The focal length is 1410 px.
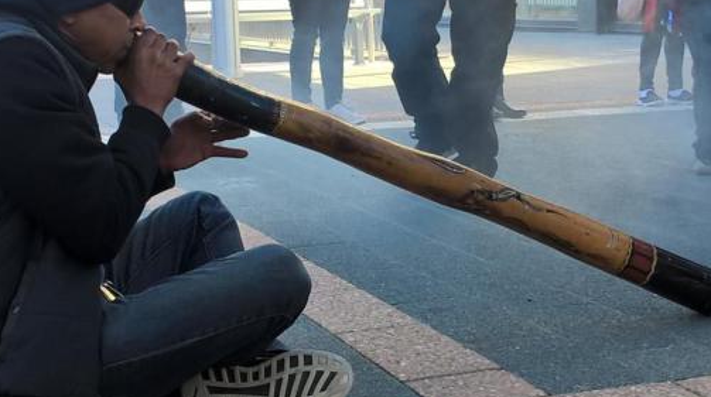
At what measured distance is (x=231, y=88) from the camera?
2.94 m

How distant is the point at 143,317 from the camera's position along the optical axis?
8.80 feet

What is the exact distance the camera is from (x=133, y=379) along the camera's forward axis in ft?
8.76

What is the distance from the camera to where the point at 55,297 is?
8.40ft

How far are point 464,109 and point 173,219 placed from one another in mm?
2668

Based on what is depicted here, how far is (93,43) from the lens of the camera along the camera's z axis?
8.82 ft

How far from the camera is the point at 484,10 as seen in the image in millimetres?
5575

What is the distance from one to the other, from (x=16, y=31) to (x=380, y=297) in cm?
170

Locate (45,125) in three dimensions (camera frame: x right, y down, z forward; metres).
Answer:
(-0.54, -0.13, 2.46)

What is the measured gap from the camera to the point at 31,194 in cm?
248

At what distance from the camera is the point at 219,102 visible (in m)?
2.92

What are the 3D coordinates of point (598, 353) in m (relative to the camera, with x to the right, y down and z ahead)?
(0.57, 0.37, 3.32)

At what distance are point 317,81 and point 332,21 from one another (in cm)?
273

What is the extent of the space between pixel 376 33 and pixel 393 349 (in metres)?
11.5

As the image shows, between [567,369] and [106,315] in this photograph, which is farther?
[567,369]

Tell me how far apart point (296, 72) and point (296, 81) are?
0.05 metres

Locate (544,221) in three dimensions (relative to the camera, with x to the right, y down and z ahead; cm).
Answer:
(45, 5, 334)

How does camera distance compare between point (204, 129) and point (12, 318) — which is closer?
point (12, 318)

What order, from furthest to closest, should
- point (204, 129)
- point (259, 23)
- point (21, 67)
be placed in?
point (259, 23)
point (204, 129)
point (21, 67)

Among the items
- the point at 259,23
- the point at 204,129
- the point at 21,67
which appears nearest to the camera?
the point at 21,67

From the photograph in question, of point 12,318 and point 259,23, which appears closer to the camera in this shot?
point 12,318

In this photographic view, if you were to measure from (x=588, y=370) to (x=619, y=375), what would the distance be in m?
0.08

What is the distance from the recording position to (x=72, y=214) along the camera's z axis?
2503 mm
